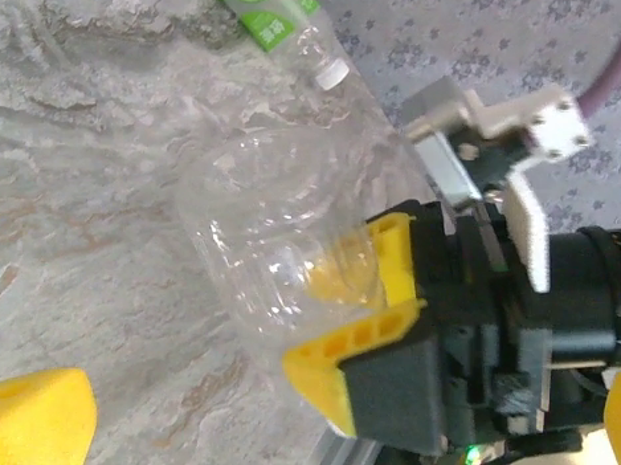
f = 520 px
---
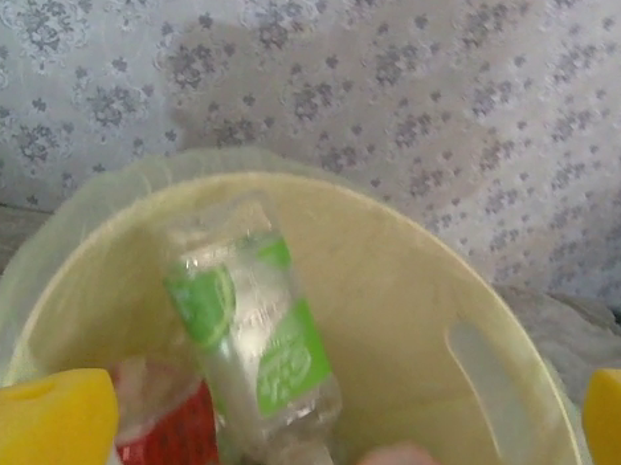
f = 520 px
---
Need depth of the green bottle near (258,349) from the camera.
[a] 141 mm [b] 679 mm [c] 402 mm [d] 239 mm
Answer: d
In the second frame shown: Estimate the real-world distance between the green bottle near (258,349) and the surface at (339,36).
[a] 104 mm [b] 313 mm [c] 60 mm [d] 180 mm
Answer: b
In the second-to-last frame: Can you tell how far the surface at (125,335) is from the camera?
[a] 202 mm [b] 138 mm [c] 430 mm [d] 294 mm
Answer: d
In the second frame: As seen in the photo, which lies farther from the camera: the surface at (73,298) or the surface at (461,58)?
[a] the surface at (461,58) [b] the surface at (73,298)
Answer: a
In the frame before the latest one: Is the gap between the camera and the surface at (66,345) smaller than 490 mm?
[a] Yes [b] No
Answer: a
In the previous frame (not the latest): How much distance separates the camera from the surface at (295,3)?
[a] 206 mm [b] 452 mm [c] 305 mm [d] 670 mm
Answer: b
